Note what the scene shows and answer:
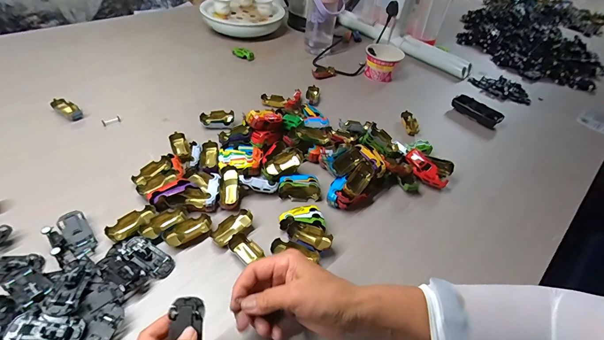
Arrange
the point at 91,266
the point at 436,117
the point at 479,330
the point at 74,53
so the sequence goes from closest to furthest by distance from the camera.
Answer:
1. the point at 479,330
2. the point at 91,266
3. the point at 436,117
4. the point at 74,53

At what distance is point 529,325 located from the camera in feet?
1.017

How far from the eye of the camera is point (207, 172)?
492 millimetres

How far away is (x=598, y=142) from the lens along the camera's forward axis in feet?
2.124

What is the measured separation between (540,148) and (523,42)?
0.859 ft

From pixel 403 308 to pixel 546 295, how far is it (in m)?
0.163

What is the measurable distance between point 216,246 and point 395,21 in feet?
2.519

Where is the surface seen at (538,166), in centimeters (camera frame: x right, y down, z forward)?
(53.4, -0.8, 69.3)

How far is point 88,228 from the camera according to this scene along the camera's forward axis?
0.412 meters

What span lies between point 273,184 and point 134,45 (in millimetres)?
640

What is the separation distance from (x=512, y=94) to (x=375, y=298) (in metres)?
0.645

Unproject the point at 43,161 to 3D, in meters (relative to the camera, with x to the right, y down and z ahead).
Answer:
(-0.414, -0.014, 0.492)

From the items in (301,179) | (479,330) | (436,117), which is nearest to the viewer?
(479,330)

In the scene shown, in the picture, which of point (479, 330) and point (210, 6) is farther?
point (210, 6)

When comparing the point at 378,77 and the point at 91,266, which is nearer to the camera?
the point at 91,266

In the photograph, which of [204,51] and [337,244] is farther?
[204,51]

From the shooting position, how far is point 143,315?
35.6cm

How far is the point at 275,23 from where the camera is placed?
913 millimetres

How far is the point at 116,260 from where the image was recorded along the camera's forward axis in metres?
0.378

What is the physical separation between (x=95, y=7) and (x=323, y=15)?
5.422 feet

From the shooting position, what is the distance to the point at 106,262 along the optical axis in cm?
37.7

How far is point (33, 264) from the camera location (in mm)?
371

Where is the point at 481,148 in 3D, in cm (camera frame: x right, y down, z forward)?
(40.7, -4.9, 69.8)
